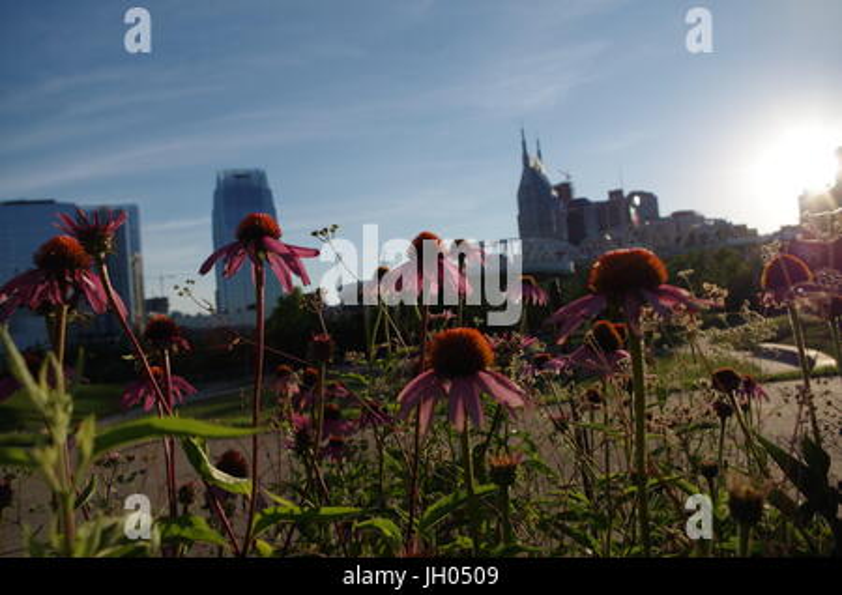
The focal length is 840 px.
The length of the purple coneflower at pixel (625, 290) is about eighty-four millimetres.
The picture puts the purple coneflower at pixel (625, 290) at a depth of four hundred fifty-one millimetres.
